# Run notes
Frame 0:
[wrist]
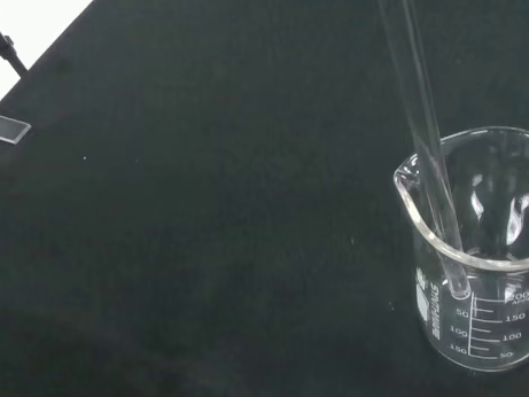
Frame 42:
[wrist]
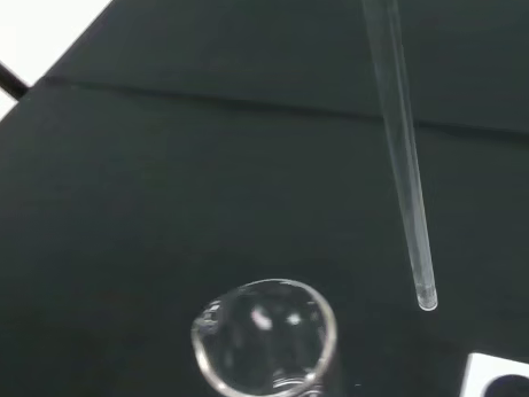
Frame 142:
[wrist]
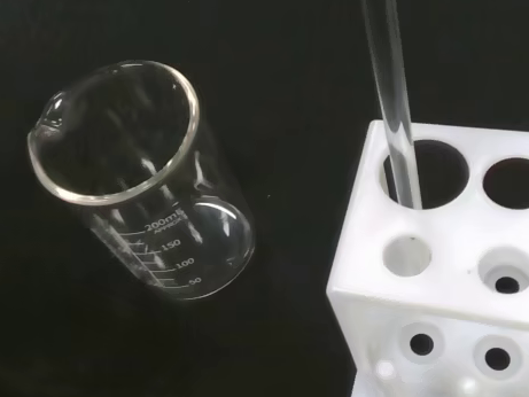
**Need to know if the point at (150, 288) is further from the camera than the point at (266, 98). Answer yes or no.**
No

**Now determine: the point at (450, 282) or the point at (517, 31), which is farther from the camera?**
The point at (517, 31)

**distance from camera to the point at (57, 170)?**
Approximately 28.3 centimeters

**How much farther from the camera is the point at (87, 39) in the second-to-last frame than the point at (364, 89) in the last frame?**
36.4 centimeters

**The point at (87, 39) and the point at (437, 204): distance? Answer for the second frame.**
Approximately 42.9 centimeters

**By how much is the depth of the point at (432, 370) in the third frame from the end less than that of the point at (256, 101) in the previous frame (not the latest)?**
29.8 centimeters

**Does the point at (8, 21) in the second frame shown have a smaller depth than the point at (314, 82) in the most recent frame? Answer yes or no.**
No

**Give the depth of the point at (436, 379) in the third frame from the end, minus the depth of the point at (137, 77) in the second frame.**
-35.9 centimeters

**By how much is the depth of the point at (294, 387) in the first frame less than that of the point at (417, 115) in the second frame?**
24.0 centimeters

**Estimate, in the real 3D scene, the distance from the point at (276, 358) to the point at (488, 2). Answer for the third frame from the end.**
Approximately 29.7 centimeters

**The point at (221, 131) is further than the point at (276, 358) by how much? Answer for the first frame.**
Approximately 10.8 centimeters

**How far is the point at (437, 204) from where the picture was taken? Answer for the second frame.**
Approximately 51.2 centimeters

